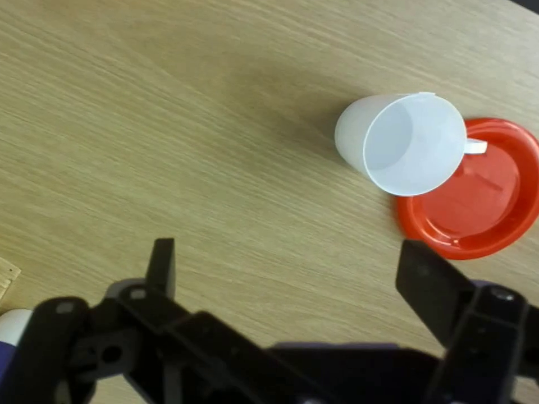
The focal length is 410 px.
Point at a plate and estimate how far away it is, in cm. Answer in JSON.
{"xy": [535, 169], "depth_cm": 37.0}
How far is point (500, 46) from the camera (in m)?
0.357
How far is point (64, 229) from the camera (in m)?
0.408
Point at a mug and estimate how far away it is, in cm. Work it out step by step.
Position in the image: (432, 146)
Edge pixels: (337, 150), (468, 140)
Span in the image = √((468 − 337)² + (150 − 140)²) = 131 px
Real span ≈ 10.0 cm
Depth = focal length × real span ÷ span in the image = 410 × 10.0 ÷ 131 = 31.3 cm
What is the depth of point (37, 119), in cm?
37.7
